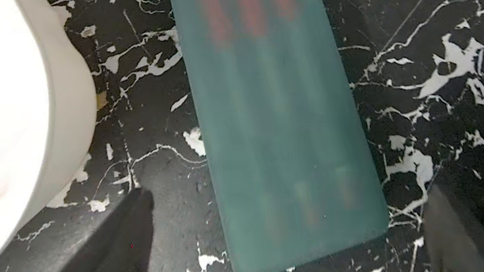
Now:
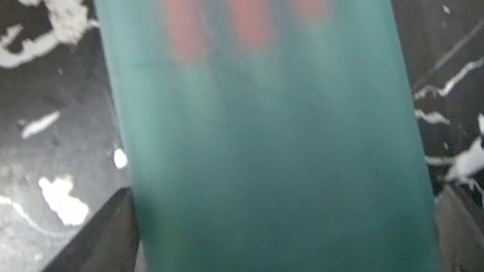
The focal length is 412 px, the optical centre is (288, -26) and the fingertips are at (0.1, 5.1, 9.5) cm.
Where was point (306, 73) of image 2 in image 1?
[285, 42]
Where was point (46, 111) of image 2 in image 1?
[181, 95]
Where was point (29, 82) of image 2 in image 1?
[170, 81]
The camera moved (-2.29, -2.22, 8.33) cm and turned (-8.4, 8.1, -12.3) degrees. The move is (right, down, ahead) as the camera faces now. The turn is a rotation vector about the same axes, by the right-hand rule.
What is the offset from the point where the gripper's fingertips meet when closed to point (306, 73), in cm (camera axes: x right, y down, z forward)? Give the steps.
Match in image 1: (285, 42)
Lens distortion: small
With the camera's turn undone = (285, 42) rotated by (8.4, -8.1, 12.3) degrees = (219, -27)
Disparity in y = -27 - 73 = -100 px
Pixels from centre = -27 - (-26) = -1 px
Depth = (focal length · move down - pixels from centre · move ahead) / disparity = (412 · (-2.22) - (-1) · 8.33) / (-100) = (-914.64 - (-8.33)) / (-100) = -906.31 / (-100) = 9.1 cm
Right of the camera ≈ 0.4 cm
Down from the camera ≈ 2.0 cm
Offset = (right, down, depth) - fingertips = (0.4, 2.0, 9.1) - (0.1, 5.1, 9.5) = (0.3, -3.1, -0.4) cm
Between the fingers? no
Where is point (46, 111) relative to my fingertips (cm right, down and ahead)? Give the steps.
Match in image 1: (181, 95)
Lens distortion: small
With the camera's turn undone = (181, 95) rotated by (8.4, -8.1, 12.3) degrees = (102, 4)
Disparity in y = 4 - 111 = -107 px
Pixels from centre = 4 - (-26) = 30 px
Depth = (focal length · move down - pixels from centre · move ahead) / disparity = (412 · (-2.22) - 30 · 8.33) / (-107) = (-914.64 - 249.9) / (-107) = -1164.54 / (-107) = 10.9 cm
Right of the camera ≈ -6.4 cm
Down from the camera ≈ 3.4 cm
Offset = (right, down, depth) - fingertips = (-6.4, 3.4, 10.9) - (0.1, 5.1, 9.5) = (-6.5, -1.7, 1.4) cm
Between the fingers? no
